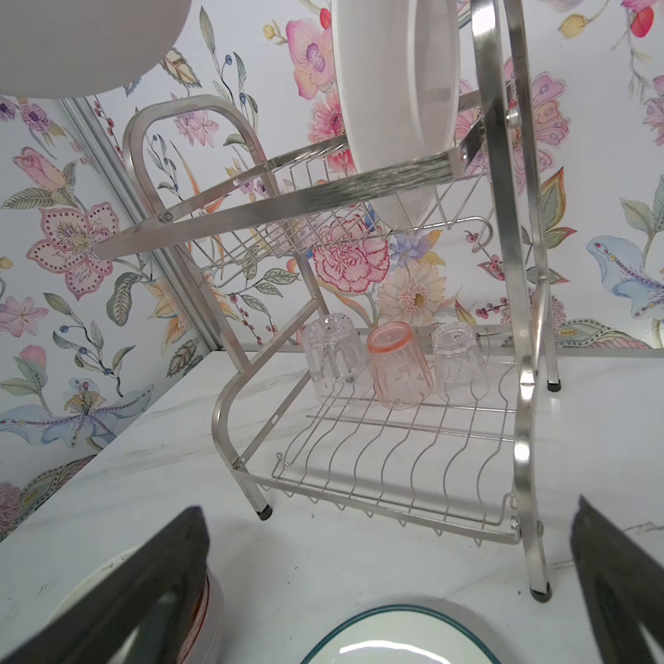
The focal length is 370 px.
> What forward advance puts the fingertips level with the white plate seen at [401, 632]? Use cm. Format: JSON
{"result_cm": 9.4}
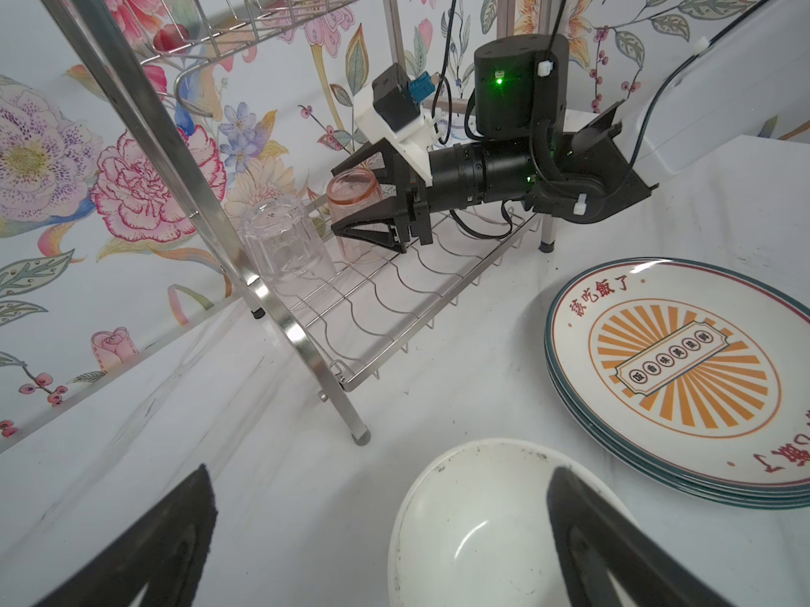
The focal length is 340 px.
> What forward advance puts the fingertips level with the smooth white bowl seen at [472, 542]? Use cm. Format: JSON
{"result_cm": 5.8}
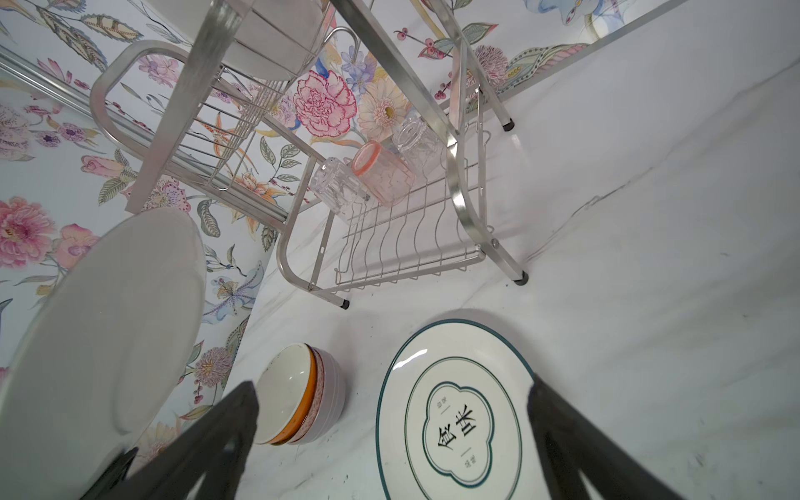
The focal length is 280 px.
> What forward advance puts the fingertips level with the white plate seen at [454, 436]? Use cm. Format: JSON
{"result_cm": 11.0}
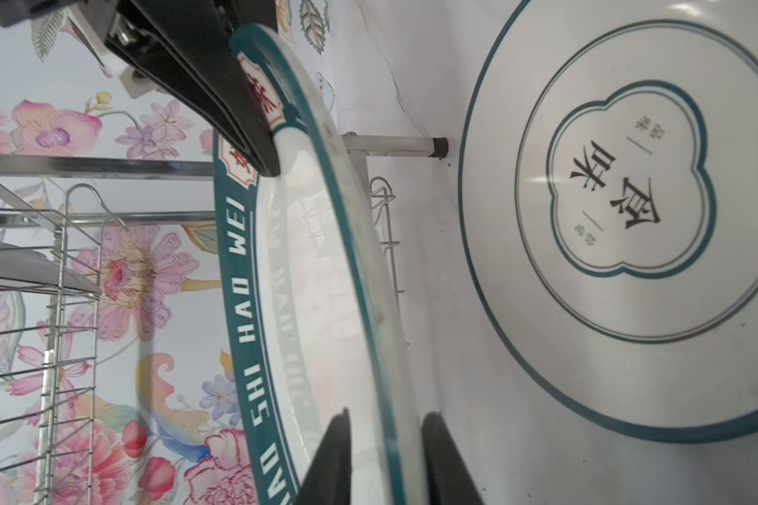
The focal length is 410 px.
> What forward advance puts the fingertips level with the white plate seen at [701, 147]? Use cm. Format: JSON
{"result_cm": 8.9}
